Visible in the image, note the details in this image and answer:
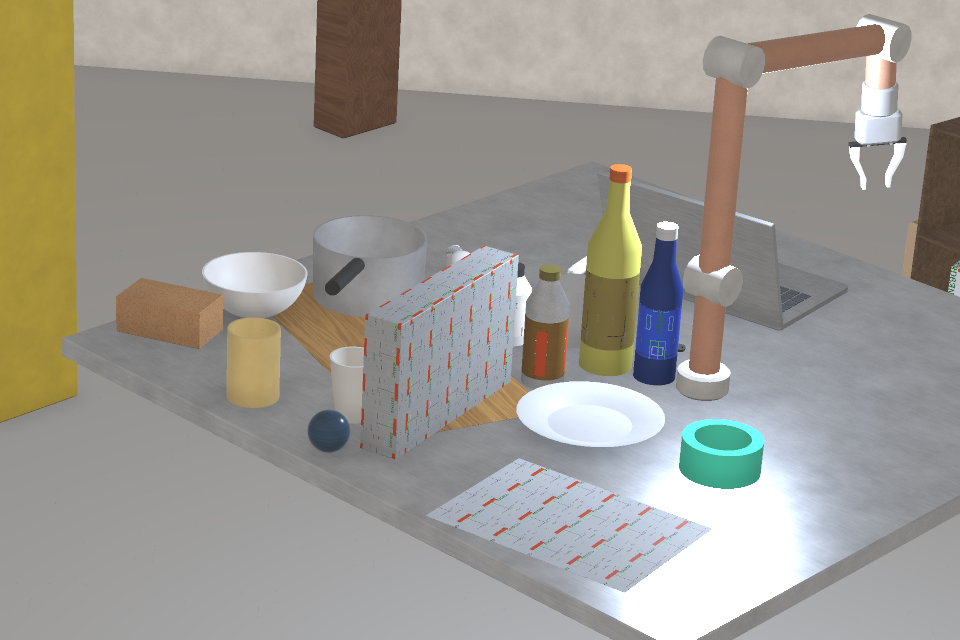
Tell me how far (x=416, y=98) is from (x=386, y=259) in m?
3.079

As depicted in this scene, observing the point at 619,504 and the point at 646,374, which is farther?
the point at 646,374

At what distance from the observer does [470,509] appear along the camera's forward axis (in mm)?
3275

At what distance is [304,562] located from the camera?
451.8 cm

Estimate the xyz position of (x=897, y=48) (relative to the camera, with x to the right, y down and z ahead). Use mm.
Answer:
(596, -388, 3686)

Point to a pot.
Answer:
[365,262]

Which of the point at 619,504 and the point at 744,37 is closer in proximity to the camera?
the point at 619,504

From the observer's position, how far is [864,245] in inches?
237.20

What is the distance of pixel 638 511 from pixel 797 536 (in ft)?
0.669

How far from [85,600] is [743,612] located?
162.0 centimetres

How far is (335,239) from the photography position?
3908mm

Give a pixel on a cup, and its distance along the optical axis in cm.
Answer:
[348, 381], 344.8 cm

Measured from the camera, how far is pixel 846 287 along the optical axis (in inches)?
156.73

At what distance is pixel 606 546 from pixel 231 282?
2.920ft

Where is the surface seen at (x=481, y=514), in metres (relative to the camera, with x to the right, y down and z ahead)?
(0.002, 0.246, 3.265)

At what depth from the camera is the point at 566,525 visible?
325.0 centimetres

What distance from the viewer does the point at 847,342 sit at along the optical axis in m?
3.816

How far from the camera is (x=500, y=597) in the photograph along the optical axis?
4443 mm

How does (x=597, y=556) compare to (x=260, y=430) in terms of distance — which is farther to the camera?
(x=260, y=430)
